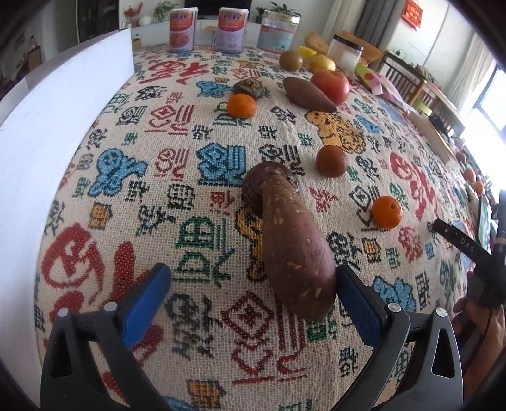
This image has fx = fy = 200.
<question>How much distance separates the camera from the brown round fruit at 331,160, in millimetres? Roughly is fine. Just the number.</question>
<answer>162</answer>
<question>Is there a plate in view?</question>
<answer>nope</answer>
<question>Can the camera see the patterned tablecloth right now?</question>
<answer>yep</answer>
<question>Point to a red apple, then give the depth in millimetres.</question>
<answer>330,82, 228 millimeters</answer>
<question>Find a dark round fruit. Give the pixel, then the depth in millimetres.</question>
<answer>253,187, 133 millimeters</answer>
